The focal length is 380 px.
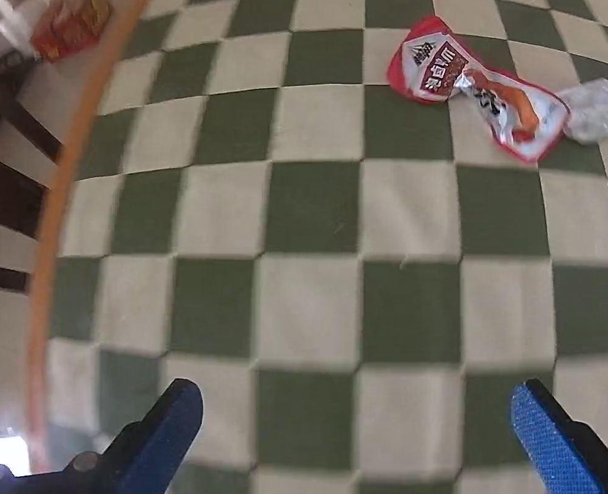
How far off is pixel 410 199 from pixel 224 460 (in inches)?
9.53

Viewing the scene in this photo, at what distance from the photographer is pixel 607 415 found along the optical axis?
20.0cm

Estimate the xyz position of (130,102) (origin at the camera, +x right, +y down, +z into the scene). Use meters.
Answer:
(-0.192, -0.157, 0.357)

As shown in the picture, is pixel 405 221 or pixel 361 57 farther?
pixel 361 57

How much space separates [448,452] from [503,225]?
0.571 feet

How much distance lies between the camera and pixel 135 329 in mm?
284

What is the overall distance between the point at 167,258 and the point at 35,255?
0.177 meters

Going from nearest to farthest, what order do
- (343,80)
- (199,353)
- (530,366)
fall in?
(530,366) < (199,353) < (343,80)

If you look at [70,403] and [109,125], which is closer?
[70,403]

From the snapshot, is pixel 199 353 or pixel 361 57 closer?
pixel 199 353

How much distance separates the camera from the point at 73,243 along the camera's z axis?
1.047 feet

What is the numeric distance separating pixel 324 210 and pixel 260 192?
5.5 cm

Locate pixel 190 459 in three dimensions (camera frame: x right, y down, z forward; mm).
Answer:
(-93, 159, 247)

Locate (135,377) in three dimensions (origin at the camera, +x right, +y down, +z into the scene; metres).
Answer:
(-0.141, 0.103, 0.272)

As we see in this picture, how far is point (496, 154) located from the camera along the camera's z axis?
10.80 inches

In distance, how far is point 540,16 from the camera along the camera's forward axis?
31.6 centimetres

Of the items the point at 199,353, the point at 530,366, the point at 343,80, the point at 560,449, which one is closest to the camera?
the point at 560,449

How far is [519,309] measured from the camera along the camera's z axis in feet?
0.781

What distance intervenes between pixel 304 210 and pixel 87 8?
1898 mm

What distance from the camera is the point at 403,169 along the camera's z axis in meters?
0.283

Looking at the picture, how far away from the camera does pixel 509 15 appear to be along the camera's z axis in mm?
320

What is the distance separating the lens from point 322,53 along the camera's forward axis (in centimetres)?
33.1

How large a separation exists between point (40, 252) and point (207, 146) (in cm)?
21.3
